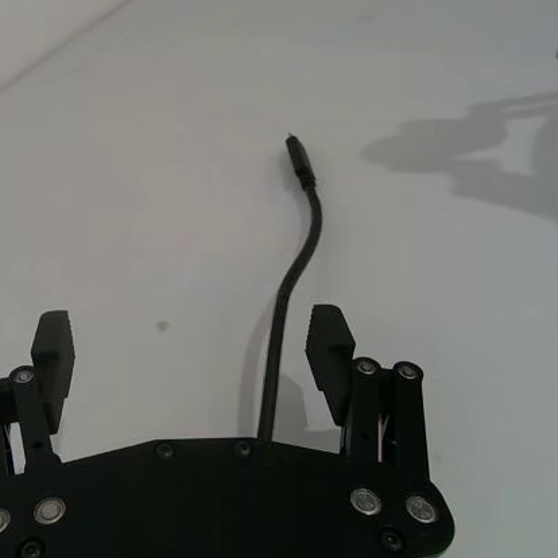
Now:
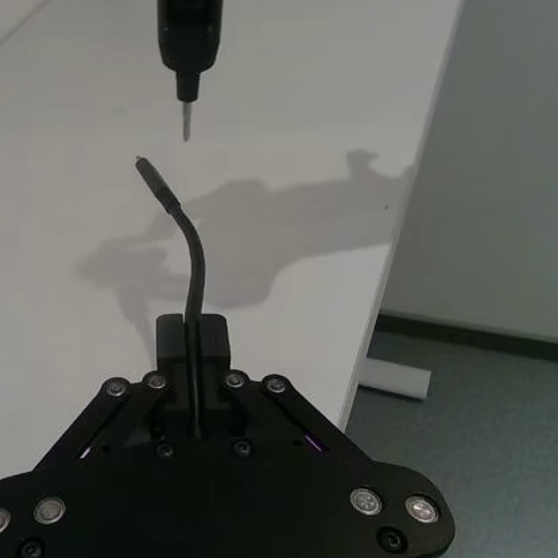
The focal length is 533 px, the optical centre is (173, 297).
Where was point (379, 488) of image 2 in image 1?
on the gripper
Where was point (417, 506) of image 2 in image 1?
on the gripper
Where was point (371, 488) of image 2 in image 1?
on the gripper
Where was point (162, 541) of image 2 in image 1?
on the gripper
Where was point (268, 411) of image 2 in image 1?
on the gripper
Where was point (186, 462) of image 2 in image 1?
on the gripper
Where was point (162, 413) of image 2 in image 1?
moved
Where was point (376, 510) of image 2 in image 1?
on the gripper
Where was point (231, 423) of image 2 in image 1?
moved
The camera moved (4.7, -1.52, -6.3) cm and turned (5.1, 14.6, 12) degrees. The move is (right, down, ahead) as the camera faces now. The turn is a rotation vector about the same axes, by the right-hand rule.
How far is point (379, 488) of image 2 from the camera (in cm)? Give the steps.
In image 1: it moves with the camera, so can't triangulate
Depth ≈ 11.7 cm
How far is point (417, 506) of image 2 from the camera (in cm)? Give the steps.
In image 1: it moves with the camera, so can't triangulate
Depth ≈ 11.5 cm
